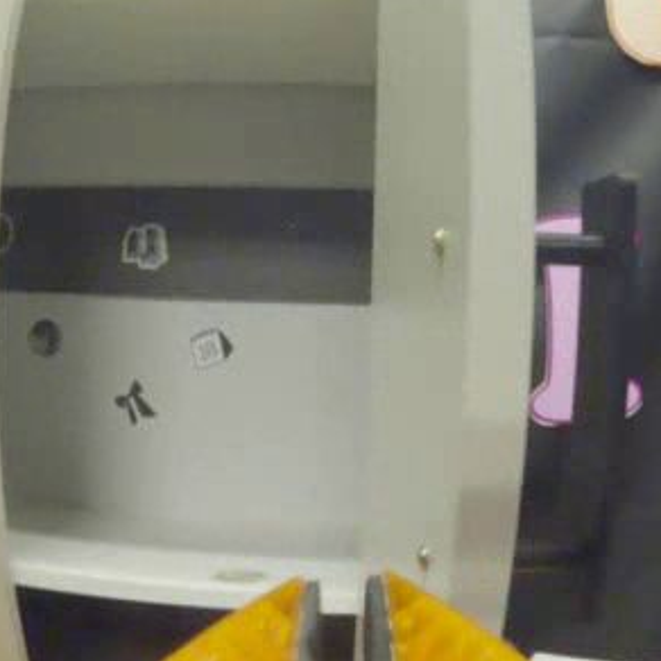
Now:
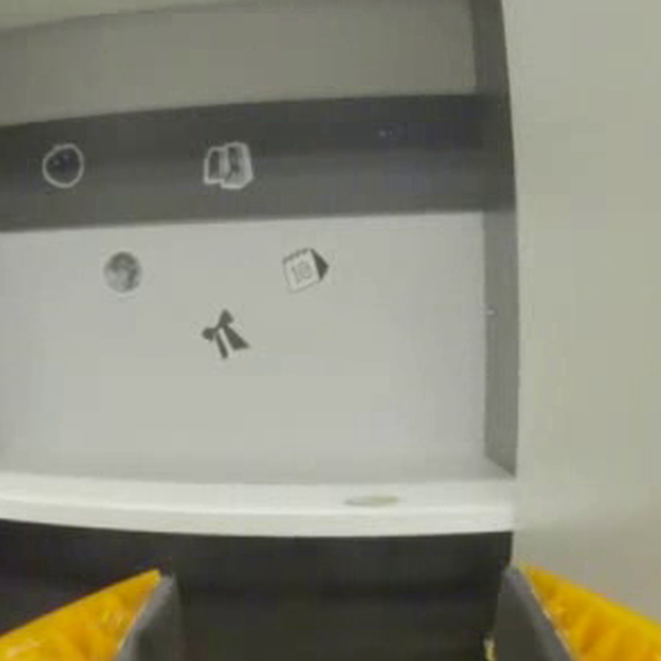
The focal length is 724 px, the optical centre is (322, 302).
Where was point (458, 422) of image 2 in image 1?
[344, 497]
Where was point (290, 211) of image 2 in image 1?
[200, 292]
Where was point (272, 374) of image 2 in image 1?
[176, 444]
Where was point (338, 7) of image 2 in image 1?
[258, 98]
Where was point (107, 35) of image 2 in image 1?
[42, 110]
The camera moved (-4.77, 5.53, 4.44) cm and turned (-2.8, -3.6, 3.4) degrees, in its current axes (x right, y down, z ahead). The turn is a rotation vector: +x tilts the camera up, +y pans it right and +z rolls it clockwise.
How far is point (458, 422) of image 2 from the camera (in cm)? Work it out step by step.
Same point in image 1: (344, 497)
Lens distortion: too large to triangulate
Estimated depth ≈ 65.5 cm
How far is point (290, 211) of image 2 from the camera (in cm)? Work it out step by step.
Same point in image 1: (200, 292)
Lens distortion: too large to triangulate
Estimated depth ≈ 65.3 cm
